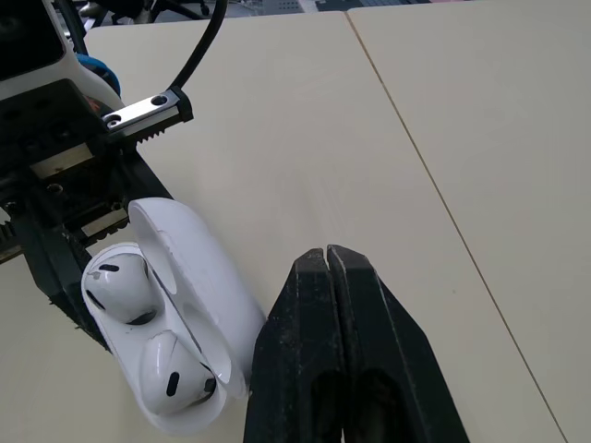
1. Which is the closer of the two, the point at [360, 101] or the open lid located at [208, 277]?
the open lid located at [208, 277]
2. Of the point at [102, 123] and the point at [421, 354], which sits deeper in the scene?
the point at [102, 123]
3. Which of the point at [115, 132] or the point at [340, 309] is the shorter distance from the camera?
the point at [340, 309]
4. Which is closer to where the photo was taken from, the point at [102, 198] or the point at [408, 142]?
the point at [102, 198]
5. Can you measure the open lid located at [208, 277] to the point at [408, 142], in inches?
12.3 inches
